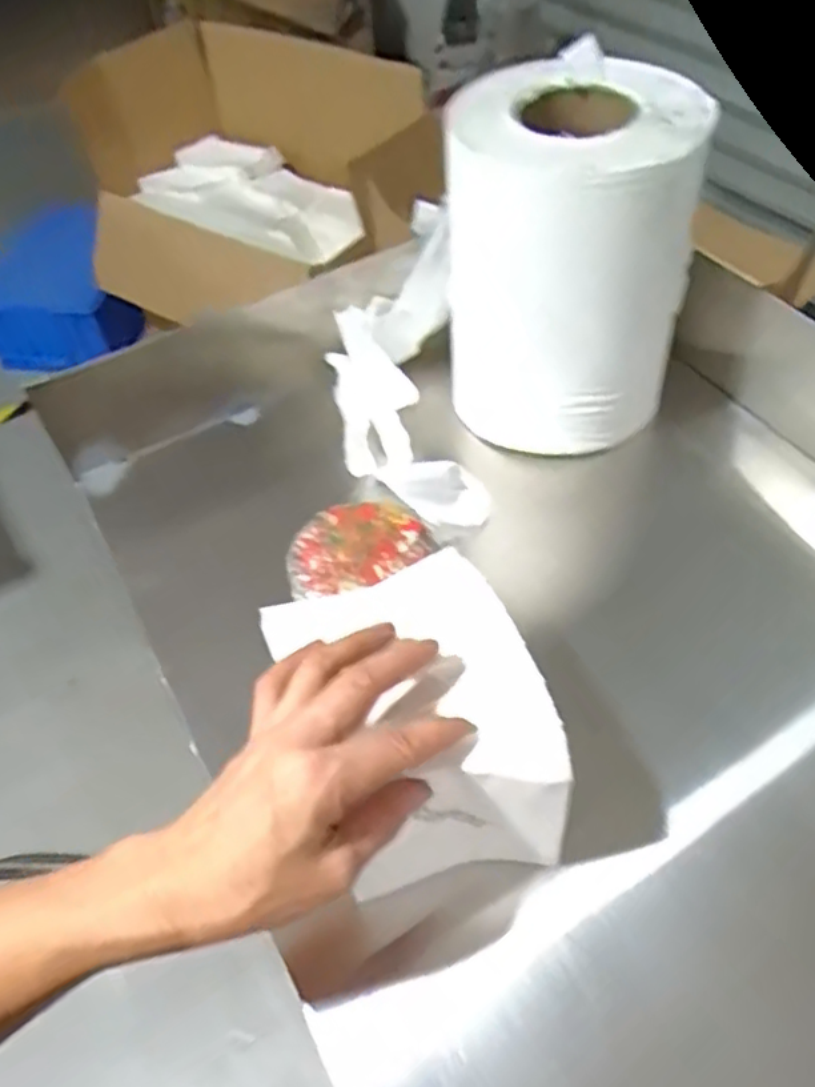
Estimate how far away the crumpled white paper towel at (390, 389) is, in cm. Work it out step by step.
Edges: (419, 203), (467, 532)
Real span ≈ 27.2 cm
Span in pixels = √((467 - 419)² + (532 - 203)²) = 332 px
Focal length ≈ 820 px
Distance from the camera = focal length × real span / span in pixels = 820 × 27.2 / 332 = 67.2 cm
